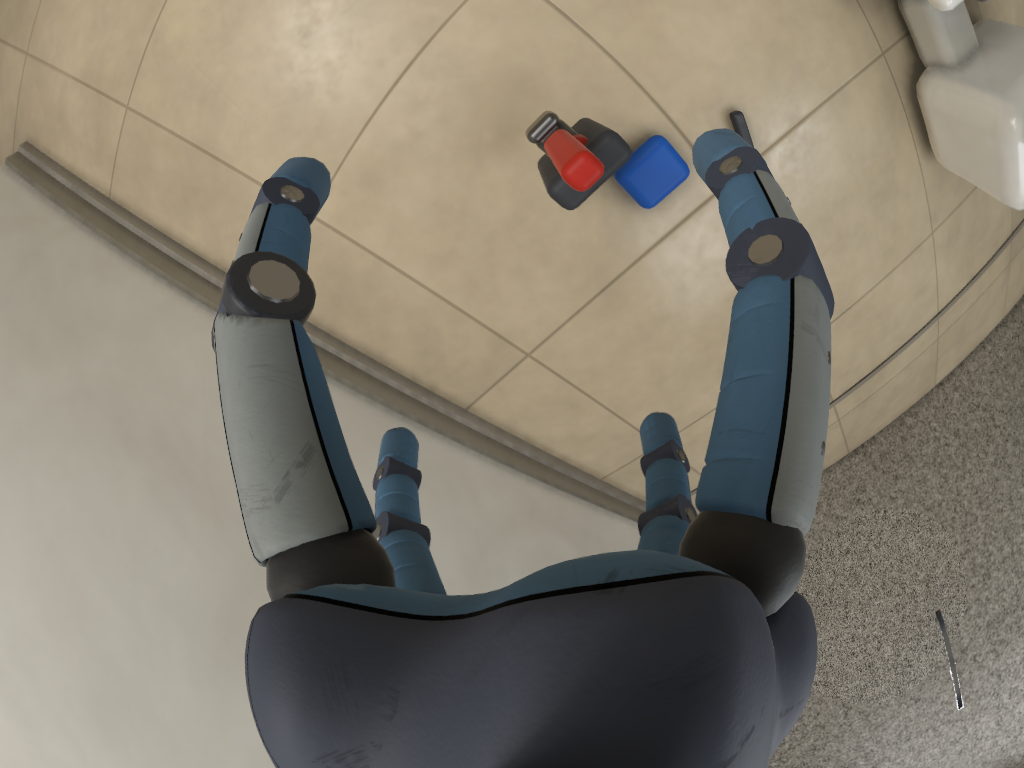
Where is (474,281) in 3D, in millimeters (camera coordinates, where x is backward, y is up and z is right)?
(-824, 220, -80)

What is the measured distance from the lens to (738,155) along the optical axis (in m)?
0.073

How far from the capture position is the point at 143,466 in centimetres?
46.0

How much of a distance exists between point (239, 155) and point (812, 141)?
47.31 inches

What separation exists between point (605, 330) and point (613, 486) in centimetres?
73.4

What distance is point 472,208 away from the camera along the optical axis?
2.325ft

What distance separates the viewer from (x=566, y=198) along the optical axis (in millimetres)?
445

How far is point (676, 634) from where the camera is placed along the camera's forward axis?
2.4 cm

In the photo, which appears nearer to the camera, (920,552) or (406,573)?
(406,573)

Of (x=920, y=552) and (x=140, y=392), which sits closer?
(x=140, y=392)

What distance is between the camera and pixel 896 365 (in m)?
1.017

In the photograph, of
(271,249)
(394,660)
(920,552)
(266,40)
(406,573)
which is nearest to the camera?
(394,660)

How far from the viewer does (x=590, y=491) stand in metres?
1.332

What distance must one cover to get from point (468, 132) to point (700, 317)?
2.235 feet

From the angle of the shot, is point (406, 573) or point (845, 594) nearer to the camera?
point (406, 573)

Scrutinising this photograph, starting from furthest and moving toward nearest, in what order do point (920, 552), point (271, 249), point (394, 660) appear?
point (920, 552), point (271, 249), point (394, 660)

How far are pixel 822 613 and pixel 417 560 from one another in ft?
6.639

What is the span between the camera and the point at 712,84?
0.515 m

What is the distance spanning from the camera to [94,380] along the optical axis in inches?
17.26

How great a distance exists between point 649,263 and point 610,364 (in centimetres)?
29.7

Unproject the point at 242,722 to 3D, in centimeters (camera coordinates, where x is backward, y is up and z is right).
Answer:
(-34.0, -51.9, -41.3)

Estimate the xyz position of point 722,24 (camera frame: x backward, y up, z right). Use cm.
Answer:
(-42.5, 64.9, 38.0)

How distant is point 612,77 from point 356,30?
456 mm
